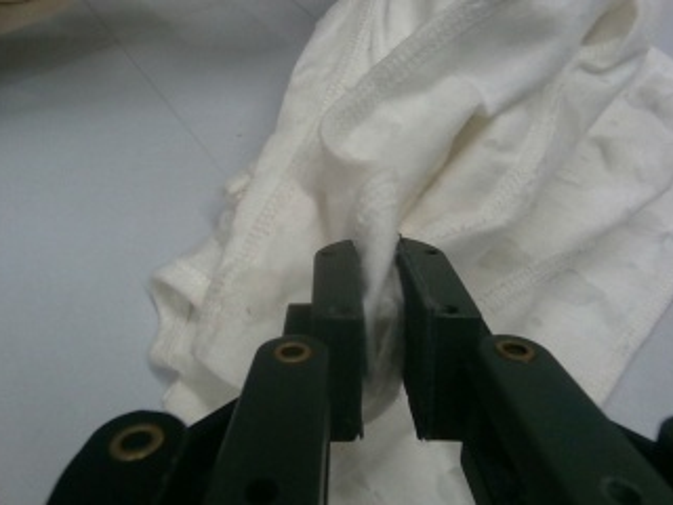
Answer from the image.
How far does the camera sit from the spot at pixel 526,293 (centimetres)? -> Estimated at 14.7 centimetres.
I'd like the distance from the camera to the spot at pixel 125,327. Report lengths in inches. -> The camera is 6.0 inches from the spot at pixel 125,327.
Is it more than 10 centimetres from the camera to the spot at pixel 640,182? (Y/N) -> Y.
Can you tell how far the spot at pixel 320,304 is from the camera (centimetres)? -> Looks like 8.0 centimetres.
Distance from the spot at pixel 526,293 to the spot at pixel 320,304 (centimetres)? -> About 9.3 centimetres apart.
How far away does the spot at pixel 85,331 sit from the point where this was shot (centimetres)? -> The depth is 15.1 centimetres.
